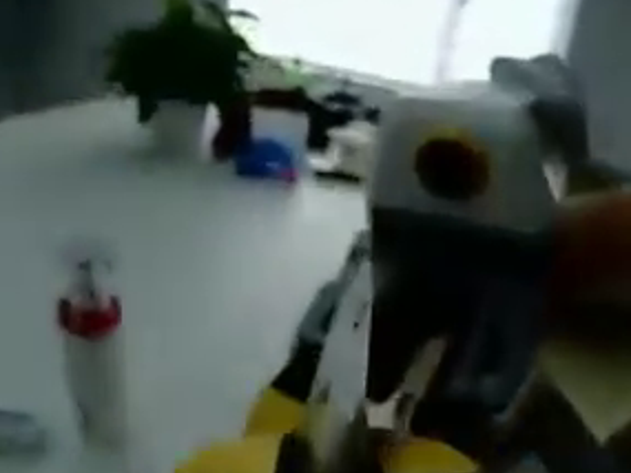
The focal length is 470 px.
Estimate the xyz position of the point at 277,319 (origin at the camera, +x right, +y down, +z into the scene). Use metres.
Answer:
(-0.043, 0.095, 0.530)

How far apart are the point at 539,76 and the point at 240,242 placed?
566 mm

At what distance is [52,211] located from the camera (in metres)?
0.658

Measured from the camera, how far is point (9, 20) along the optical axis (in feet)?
7.975

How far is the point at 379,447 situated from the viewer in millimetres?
100

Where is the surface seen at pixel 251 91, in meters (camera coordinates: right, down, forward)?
(-0.147, -0.334, 1.043)

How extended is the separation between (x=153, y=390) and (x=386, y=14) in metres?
2.150

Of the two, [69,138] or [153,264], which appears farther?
[69,138]

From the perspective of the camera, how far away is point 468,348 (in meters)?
0.156

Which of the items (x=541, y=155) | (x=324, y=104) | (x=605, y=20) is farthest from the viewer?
(x=605, y=20)

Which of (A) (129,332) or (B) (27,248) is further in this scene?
(B) (27,248)

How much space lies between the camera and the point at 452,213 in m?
0.169

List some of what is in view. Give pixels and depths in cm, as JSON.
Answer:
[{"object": "pump bottle", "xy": [89, 361], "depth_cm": 27.0}]

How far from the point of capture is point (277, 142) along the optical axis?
96.9cm

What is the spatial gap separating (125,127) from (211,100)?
0.355m

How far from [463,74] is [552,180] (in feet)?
7.211

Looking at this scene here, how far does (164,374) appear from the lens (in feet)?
1.348

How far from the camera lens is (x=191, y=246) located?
2.128ft
